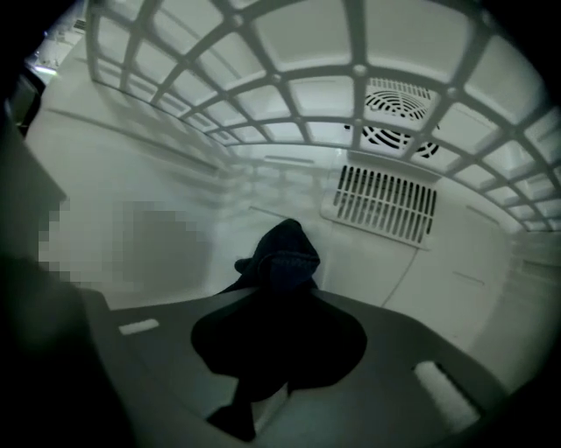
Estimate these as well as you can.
What is the distance between the camera and the spot at pixel [368, 177] (millimetres)?
=> 100 mm
What's the camera depth reading for the spot at pixel [336, 175] (millimetres)?
=> 111 mm
Given 59 mm, is the spot at pixel [276, 236] nearer the camera than that? Write 1 for yes and 0 for no.
=> 0
How far does the spot at pixel [299, 141] sit from the spot at pixel [379, 189] (millimetres)?
=> 78 mm
